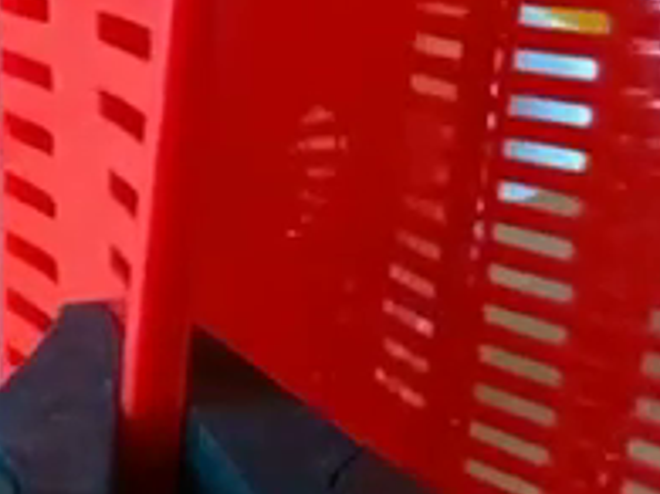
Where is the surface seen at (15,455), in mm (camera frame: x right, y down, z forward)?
(-21, 14, 71)

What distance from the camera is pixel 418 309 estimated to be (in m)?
0.22

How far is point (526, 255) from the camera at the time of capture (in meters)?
0.22

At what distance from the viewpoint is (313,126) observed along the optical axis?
200 millimetres

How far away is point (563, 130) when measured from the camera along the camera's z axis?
8.33 inches

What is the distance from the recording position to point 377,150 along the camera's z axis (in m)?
0.21

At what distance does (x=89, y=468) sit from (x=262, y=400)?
0.058 feet

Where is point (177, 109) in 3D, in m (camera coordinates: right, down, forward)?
(-0.011, -0.010, 0.080)

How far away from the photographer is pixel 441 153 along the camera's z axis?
21.3 centimetres

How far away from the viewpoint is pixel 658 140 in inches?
8.13

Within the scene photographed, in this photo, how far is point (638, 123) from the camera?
0.680 feet

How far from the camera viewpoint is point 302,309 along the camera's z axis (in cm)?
20.9

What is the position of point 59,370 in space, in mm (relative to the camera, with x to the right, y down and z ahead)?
(-22, 10, 86)
